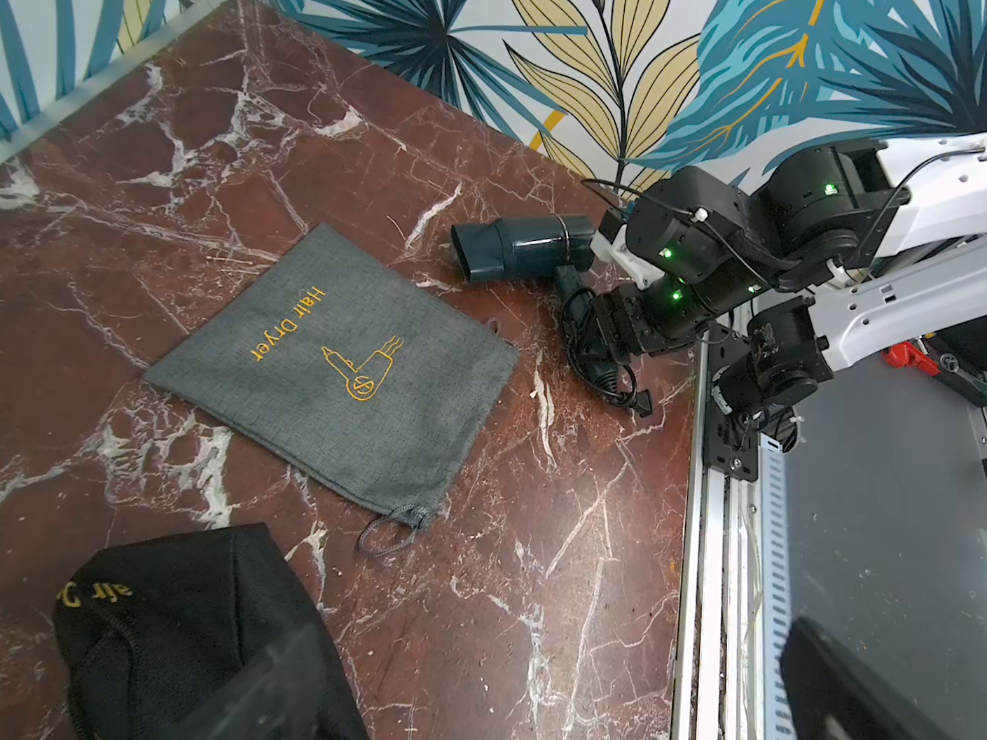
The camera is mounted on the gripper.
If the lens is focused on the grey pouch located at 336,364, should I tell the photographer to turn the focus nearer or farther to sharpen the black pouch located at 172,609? nearer
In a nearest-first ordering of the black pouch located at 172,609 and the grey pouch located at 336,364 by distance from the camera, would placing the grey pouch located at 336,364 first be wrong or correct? wrong
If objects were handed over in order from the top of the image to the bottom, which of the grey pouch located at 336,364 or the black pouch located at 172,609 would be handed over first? the grey pouch
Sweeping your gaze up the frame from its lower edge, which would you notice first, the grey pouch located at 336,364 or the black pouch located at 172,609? the black pouch
